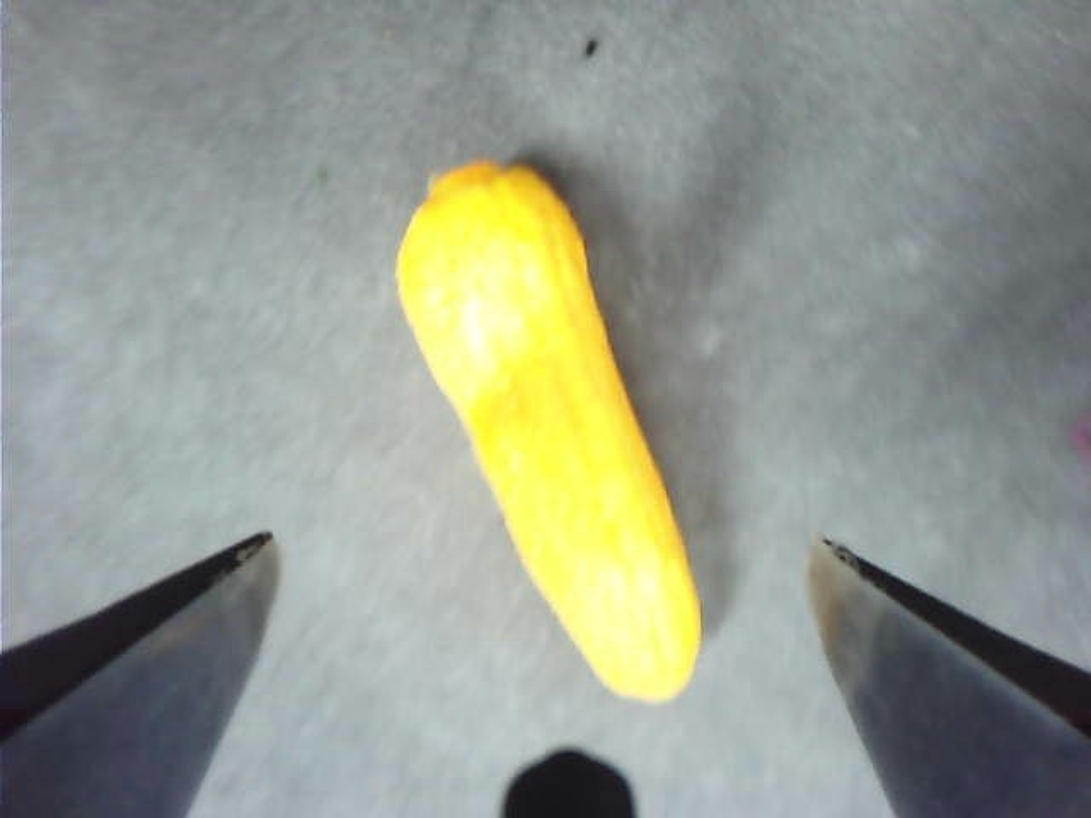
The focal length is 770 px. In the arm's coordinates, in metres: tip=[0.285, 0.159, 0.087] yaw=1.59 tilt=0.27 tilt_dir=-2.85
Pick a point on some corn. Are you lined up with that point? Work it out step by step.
Corn: pixel (546, 443)
Where the gripper would land: (570, 500)
Gap right in the picture ≈ -0.006 m
Gap up in the picture ≈ 0.013 m
Picture right, in the arm's axes = (cos(yaw), sin(yaw)) = (cos(1.59), sin(1.59)) = (-0.019, 1.000)
Picture up, in the arm's axes = (-sin(yaw), cos(yaw)) = (-1.000, -0.019)
Move = gap right × picture right + gap up × picture up = -0.006 × (-0.019, 1.000) + 0.013 × (-1.000, -0.019) = (-0.013, -0.006) m
Target = tip + move = (0.285, 0.159) + (-0.013, -0.006) = (0.272, 0.153) m
Length of the move = √((-0.013)² + (-0.006)²) = 0.014 m
Lined up (within 0.02 m)? 0.014 < 0.02, so yes
